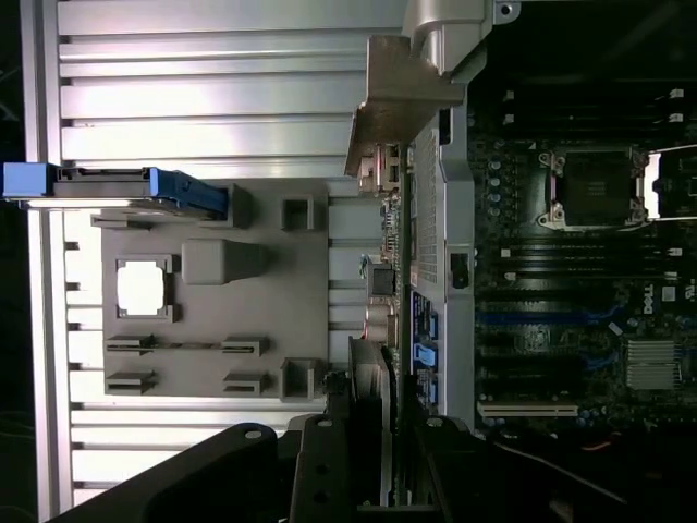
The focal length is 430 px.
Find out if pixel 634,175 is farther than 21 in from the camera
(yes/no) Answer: No
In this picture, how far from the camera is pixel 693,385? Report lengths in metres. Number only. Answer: 0.384
